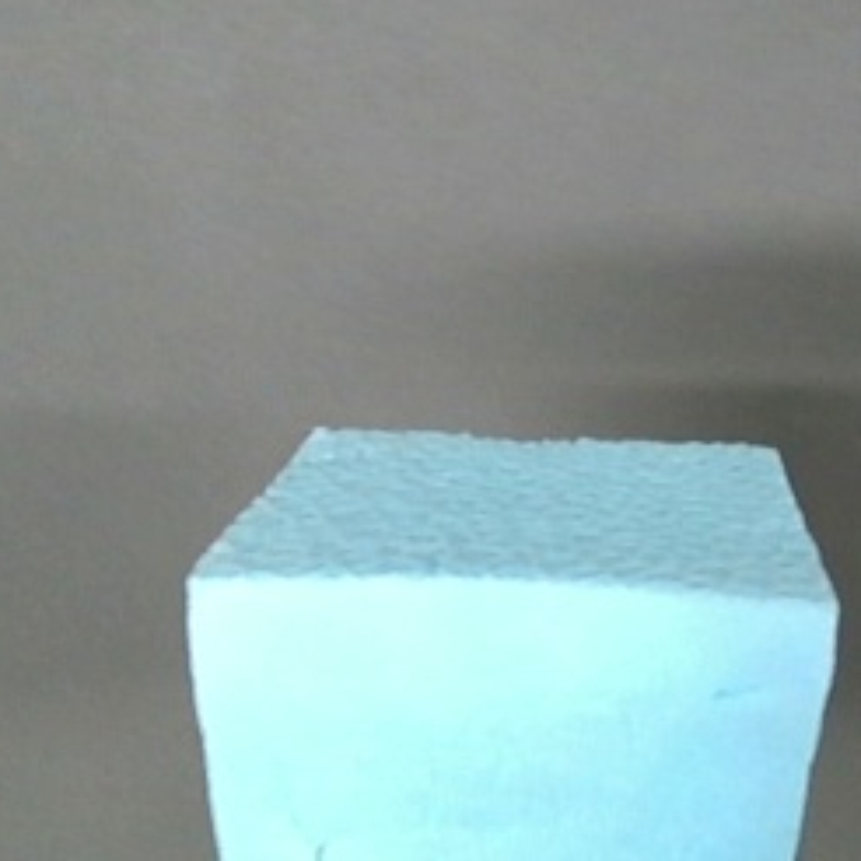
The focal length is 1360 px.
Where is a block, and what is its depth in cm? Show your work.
Position in the image: (516, 677)
Opposite edges: (212, 796), (800, 813)
Apparent size = sqrt((800 - 212)^2 + (813 - 796)^2) = 588 px
Physical size: about 5.3 cm
Distance = focal length * physical size / apparent size = 1360 * 5.3 / 588 = 12.3 cm
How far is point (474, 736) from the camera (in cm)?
12.0
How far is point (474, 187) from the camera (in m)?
0.301
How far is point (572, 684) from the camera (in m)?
0.118
